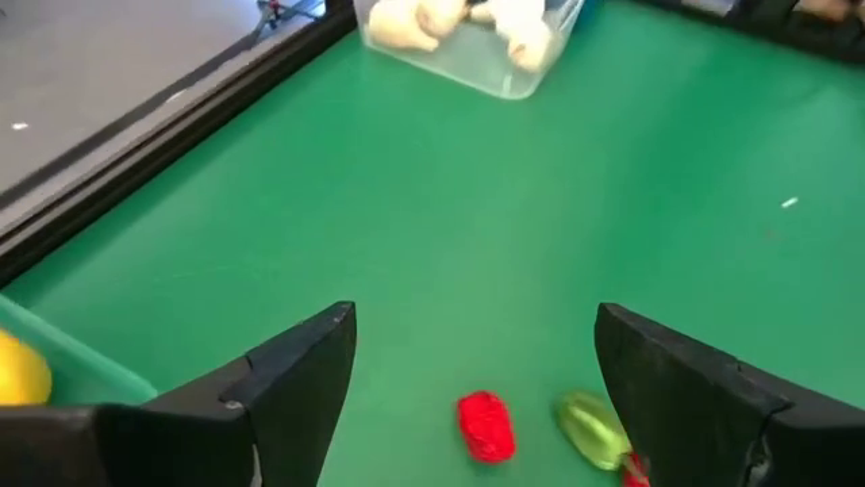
to point at the yellow lemon located at (25,372) how must the gripper move in left right and up down
No need to be exact.
204 mm to the left, 69 mm down
How much further along its pointing direction must the tool tip go to reach the level of the yellow lemon located at (25,372)? No need to be exact.
about 75 mm
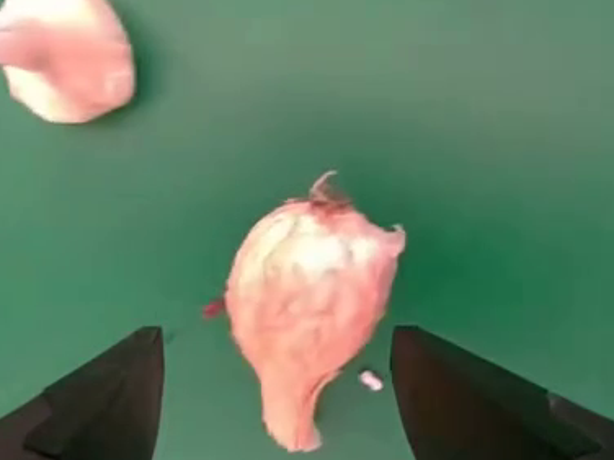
to point at the garlic bulb located at (317,258) how must the gripper move in left right and up down
No need to be exact.
7 mm to the right, 17 mm up
How much further along its pointing direction must the tool tip go to reach the level of the garlic bulb located at (317,258)? No need to be exact.
about 6 mm
